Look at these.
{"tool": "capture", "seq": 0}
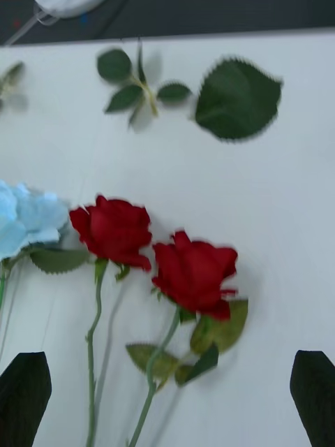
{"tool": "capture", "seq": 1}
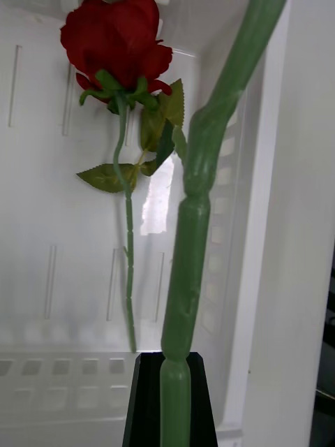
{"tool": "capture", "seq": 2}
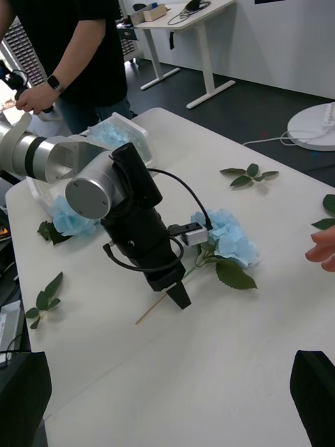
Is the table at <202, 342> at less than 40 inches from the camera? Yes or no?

yes

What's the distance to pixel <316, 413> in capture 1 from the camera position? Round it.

14 inches

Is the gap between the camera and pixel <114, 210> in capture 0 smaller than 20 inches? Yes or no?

yes

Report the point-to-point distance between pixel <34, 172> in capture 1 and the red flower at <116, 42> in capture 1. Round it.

5 inches

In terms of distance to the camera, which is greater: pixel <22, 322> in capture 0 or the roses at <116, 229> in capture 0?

pixel <22, 322> in capture 0

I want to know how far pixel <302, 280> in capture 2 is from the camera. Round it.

19 inches

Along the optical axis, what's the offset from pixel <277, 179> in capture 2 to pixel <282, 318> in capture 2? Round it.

-9 inches

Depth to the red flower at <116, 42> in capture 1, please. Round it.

8 inches

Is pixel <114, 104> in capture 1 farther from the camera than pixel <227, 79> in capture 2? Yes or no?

no

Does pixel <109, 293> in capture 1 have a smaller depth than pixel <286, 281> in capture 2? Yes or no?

yes

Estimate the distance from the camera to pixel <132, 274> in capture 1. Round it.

11 inches

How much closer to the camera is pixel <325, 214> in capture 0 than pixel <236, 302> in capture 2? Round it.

9 inches

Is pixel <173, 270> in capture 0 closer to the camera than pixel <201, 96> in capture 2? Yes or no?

yes

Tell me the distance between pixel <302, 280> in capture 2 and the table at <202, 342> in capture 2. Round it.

8 inches

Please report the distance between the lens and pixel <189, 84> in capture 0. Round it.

14 inches

